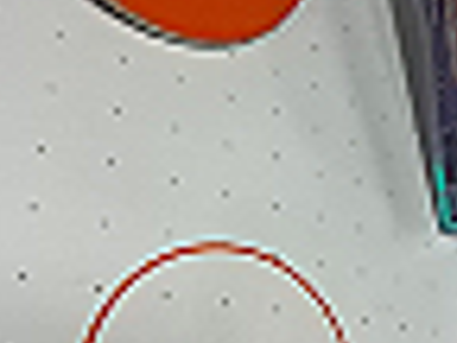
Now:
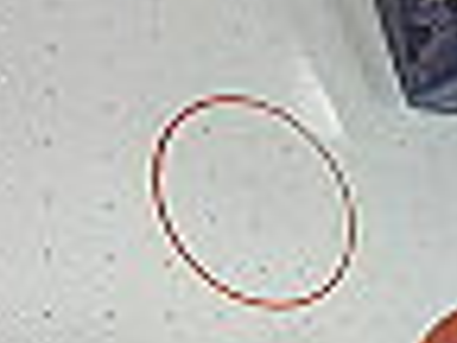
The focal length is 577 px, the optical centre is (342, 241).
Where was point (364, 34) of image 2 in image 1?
[394, 142]
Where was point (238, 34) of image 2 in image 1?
[227, 153]
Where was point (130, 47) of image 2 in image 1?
[71, 183]
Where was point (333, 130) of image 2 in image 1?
[342, 276]
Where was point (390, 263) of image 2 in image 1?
out of view
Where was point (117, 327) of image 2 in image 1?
out of view
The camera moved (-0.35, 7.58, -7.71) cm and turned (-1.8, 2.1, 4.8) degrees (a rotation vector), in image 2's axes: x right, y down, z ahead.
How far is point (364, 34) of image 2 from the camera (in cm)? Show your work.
In image 1: (394, 142)
Lens distortion: small
With the camera's turn undone = (394, 142) rotated by (1.8, -2.1, -4.8) degrees = (364, 120)
Disparity in y = 120 − 34 = 86 px
Pixels from centre = 120 − 241 = -121 px
Depth = (focal length × move down − pixels from centre × move ahead) ÷ disparity = (577 × 7.58 − (-121) × (-7.71)) ÷ 86 = (4373.66 − 932.91) ÷ 86 = 3440.75 ÷ 86 = 40.0 cm
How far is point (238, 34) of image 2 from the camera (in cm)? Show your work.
In image 1: (227, 153)
Lens distortion: small
With the camera's turn undone = (227, 153) rotated by (1.8, -2.1, -4.8) degrees = (196, 145)
Disparity in y = 145 − 34 = 111 px
Pixels from centre = 145 − 241 = -96 px
Depth = (focal length × move down − pixels from centre × move ahead) ÷ disparity = (577 × 7.58 − (-96) × (-7.71)) ÷ 111 = (4373.66 − 740.16) ÷ 111 = 3633.5 ÷ 111 = 32.7 cm
